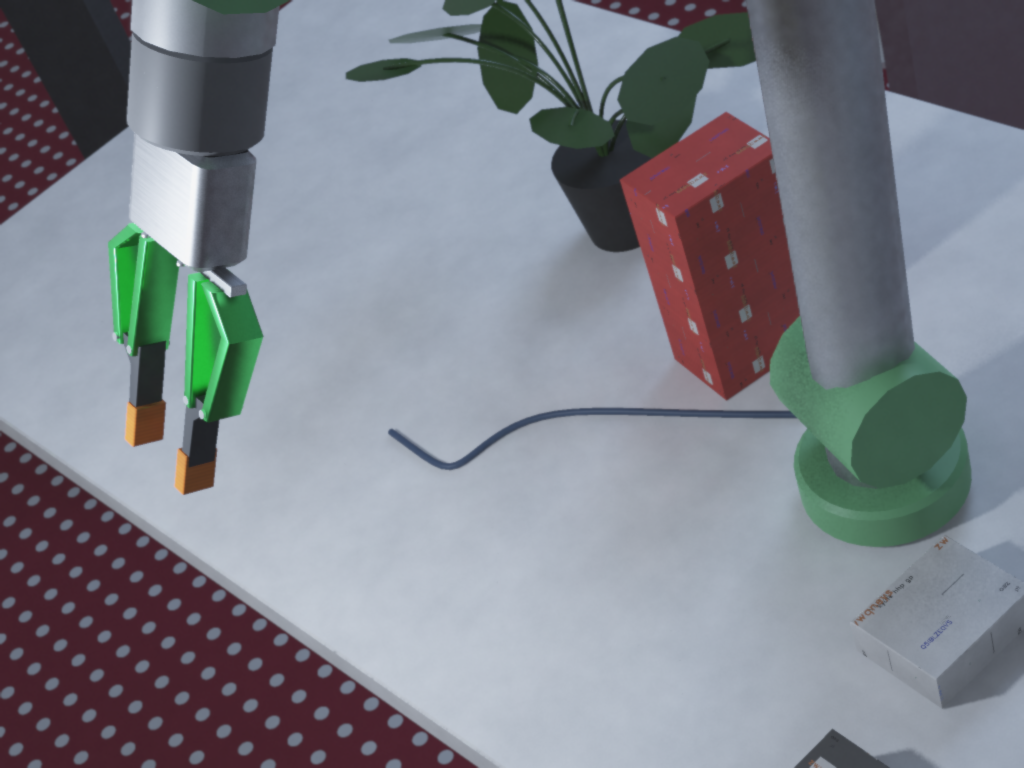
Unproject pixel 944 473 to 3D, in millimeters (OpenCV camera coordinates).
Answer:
(282, 58, 1169)

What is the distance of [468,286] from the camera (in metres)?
1.499

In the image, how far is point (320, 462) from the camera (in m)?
1.396

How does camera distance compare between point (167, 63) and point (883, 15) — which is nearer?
point (167, 63)

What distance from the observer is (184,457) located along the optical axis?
0.913 metres

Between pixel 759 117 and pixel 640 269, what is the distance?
20.2 cm

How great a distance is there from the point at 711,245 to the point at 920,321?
194mm

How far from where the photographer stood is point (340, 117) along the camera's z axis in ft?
5.697

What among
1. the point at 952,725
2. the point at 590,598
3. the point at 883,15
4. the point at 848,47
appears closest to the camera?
the point at 848,47

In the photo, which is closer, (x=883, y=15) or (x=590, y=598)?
(x=590, y=598)

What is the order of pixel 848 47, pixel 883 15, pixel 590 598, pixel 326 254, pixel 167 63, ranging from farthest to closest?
pixel 883 15, pixel 326 254, pixel 590 598, pixel 848 47, pixel 167 63

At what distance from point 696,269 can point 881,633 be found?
0.940 ft

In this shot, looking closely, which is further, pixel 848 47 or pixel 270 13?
pixel 848 47

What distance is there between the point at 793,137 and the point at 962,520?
0.326 metres

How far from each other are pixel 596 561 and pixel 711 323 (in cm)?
18.7

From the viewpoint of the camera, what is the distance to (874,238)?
103.8cm

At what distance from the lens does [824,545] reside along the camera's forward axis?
1.200 m

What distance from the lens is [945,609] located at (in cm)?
109.9

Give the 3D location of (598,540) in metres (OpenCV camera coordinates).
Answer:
(0.061, 0.110, 1.259)

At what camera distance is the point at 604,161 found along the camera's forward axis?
143.5 cm

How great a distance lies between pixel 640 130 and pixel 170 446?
1.506 feet

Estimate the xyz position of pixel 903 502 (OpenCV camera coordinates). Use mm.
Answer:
(253, 77, 1161)

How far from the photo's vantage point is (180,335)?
1562mm
